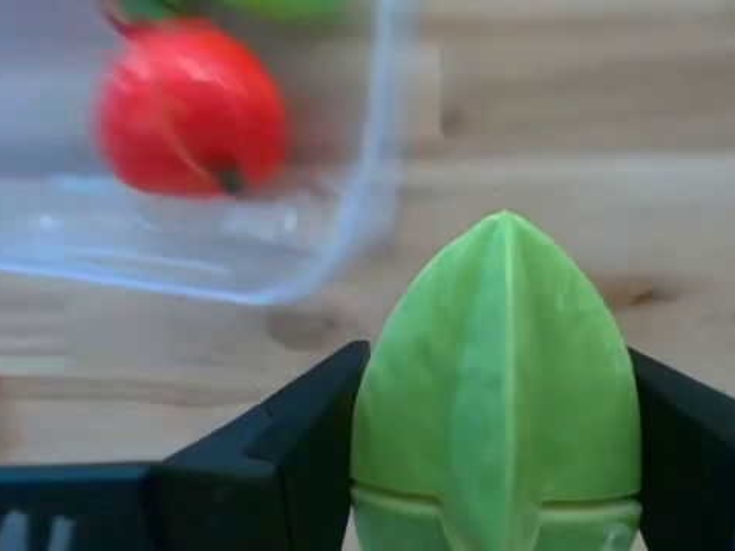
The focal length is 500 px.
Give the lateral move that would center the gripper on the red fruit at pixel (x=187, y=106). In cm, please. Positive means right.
-9.5
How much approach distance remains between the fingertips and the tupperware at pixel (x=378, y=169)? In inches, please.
3.9
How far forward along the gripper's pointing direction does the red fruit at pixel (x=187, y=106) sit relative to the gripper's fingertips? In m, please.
0.079
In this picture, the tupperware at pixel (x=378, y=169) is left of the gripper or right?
left
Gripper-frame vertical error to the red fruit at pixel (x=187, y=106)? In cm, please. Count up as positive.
5.2
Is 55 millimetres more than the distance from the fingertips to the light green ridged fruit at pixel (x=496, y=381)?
Yes
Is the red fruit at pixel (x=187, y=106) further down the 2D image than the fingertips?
No
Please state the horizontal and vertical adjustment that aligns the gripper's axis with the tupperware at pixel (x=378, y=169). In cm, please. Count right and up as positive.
-3.3, 2.8
